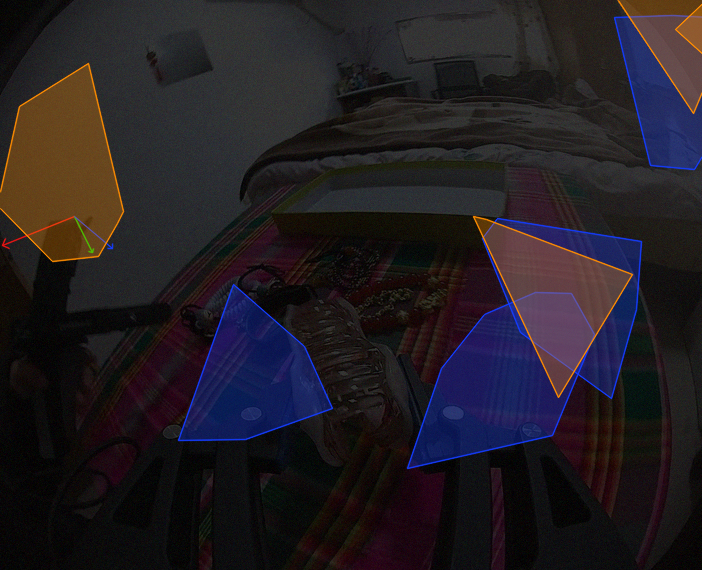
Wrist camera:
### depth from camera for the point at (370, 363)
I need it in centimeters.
I'd say 9.0 cm.

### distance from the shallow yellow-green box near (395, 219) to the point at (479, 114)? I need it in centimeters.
Close to 114.9 cm.

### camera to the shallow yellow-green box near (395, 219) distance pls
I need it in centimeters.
Looks like 24.2 cm.

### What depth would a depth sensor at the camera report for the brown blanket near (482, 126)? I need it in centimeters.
About 71.1 cm from the camera.

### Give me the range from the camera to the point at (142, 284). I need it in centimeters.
The depth is 107.9 cm.

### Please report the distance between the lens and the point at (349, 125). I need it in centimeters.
The point at (349, 125) sits about 91.1 cm away.

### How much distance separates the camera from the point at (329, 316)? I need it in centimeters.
Approximately 11.3 cm.

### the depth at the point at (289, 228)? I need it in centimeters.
Maybe 33.5 cm.

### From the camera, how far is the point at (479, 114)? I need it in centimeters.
It's about 92.0 cm away.

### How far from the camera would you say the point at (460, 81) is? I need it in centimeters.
The camera is 179.4 cm from the point at (460, 81).

